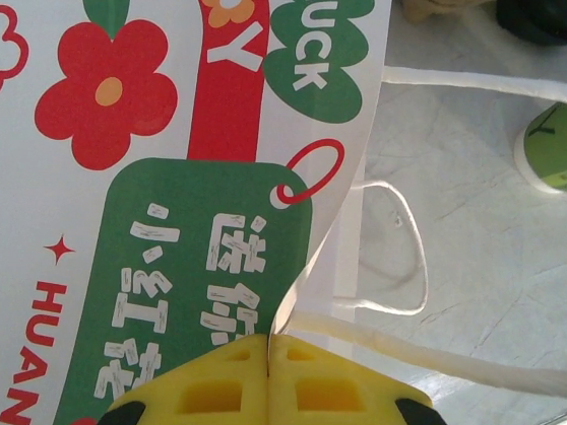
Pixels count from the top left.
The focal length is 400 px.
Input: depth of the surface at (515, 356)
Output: It's 29.0 cm away.
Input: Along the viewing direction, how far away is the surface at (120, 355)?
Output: About 10.6 cm.
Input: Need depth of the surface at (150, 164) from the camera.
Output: That's 11.1 cm.
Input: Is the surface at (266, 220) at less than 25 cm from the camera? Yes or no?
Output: yes
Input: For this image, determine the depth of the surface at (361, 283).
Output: Roughly 28.3 cm from the viewpoint.
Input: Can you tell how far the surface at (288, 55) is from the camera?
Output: Depth: 10.7 cm.
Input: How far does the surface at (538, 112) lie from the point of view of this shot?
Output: Somewhere near 34.1 cm.
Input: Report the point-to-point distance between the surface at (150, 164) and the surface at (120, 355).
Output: About 5.3 cm.
